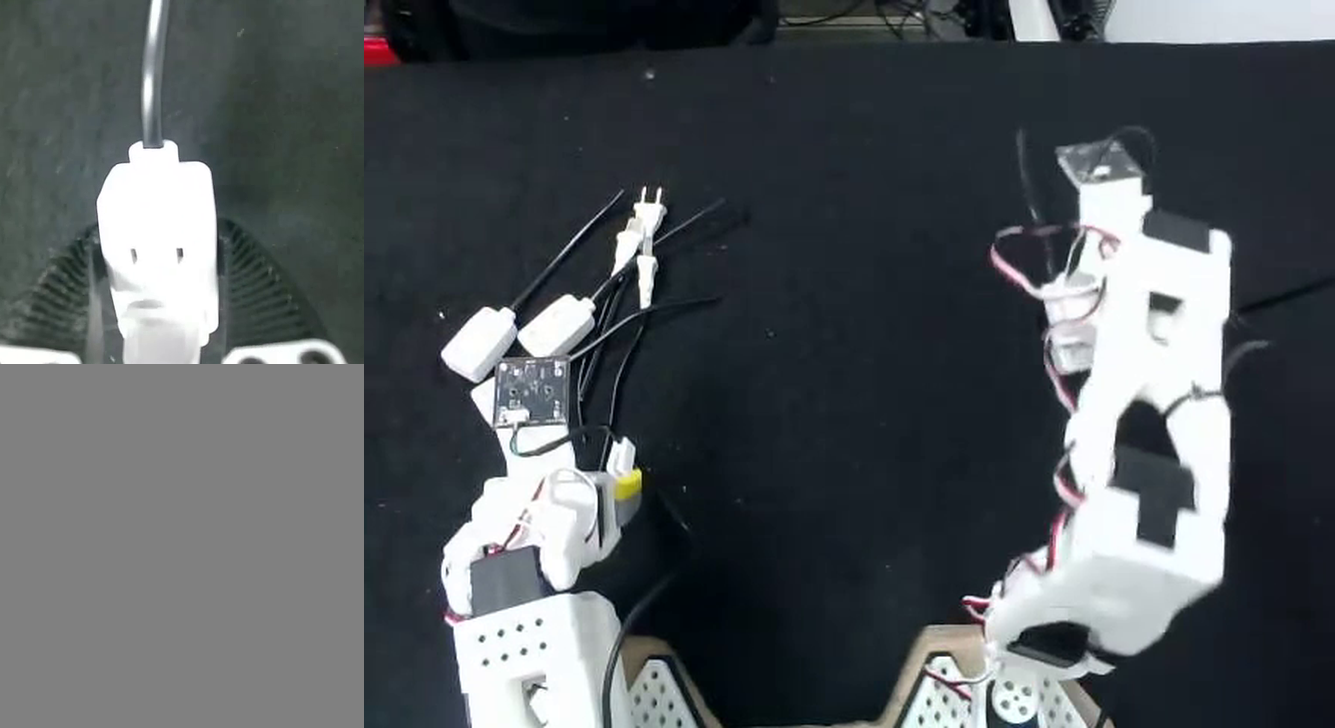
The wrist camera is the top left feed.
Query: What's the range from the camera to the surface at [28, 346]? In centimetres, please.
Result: Approximately 8.1 cm
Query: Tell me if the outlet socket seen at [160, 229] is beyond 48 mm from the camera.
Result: Yes
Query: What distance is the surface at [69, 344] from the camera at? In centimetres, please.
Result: Approximately 8.3 cm
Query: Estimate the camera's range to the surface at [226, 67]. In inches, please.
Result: Approximately 5.9 in
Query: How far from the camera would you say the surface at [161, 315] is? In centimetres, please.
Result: Approximately 12.1 cm
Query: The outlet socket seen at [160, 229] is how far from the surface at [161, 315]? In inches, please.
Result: Approximately 1.1 in
